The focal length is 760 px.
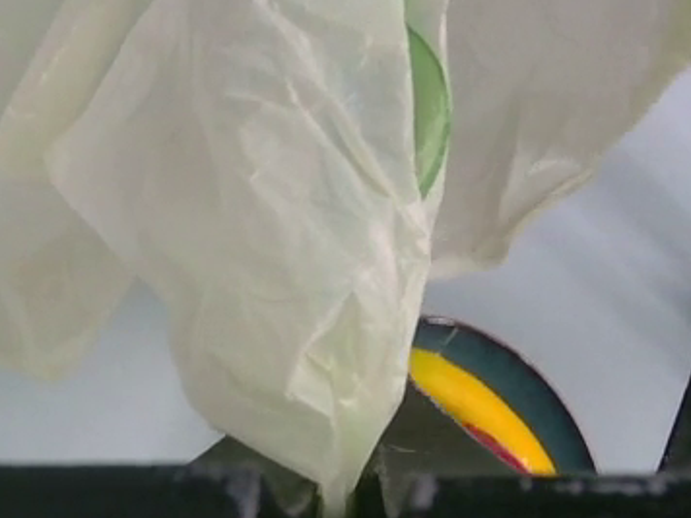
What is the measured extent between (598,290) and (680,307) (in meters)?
0.082

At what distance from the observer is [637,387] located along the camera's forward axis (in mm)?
519

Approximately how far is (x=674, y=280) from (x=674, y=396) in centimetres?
9.6

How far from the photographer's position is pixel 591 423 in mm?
488

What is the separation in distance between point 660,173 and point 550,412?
27.7 cm

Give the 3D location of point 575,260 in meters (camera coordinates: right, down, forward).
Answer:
(0.164, 0.001, 0.538)

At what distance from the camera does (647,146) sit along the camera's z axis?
24.72 inches

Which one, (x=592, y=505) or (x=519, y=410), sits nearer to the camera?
(x=592, y=505)

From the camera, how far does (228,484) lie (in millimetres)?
39

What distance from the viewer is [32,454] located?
0.337 metres

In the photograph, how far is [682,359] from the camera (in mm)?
549

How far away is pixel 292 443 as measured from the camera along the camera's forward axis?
86mm

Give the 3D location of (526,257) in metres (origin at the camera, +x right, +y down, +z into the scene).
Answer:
(0.124, -0.001, 0.517)

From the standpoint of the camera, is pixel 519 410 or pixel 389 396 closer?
pixel 389 396

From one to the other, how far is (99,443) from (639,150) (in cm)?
47.9

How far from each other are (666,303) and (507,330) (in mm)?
158

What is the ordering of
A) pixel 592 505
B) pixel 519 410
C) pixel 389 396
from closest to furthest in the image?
pixel 592 505
pixel 389 396
pixel 519 410

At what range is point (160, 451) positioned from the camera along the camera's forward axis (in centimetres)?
36.2

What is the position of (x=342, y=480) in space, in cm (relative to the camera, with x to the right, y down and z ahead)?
(0.0, 2.4, 8.1)

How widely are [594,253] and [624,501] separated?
54.4cm

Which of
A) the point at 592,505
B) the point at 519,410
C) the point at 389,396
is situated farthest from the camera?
the point at 519,410

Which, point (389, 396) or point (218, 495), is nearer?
point (218, 495)

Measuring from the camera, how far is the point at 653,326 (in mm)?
548
